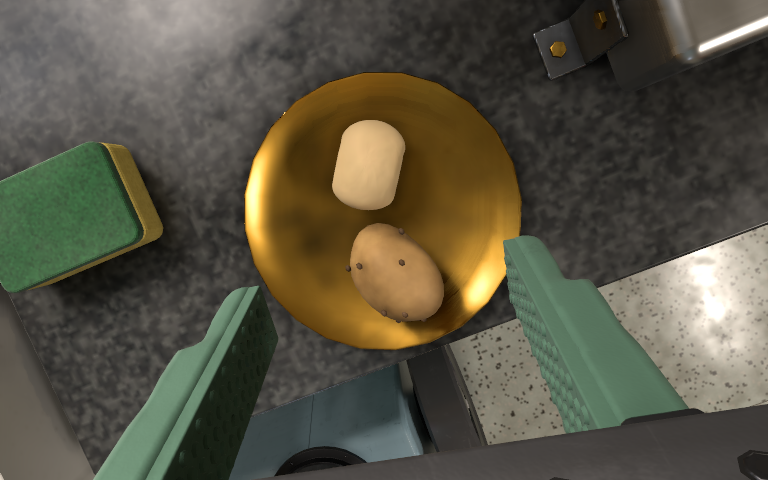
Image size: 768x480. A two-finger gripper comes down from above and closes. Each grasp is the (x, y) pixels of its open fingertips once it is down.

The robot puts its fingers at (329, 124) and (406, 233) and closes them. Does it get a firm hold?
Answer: No

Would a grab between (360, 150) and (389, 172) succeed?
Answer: No

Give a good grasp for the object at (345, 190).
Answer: [[325, 155], [418, 177]]

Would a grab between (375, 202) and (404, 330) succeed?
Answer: No

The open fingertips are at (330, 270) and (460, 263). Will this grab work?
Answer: Yes

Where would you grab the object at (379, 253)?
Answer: [[354, 309], [434, 232]]

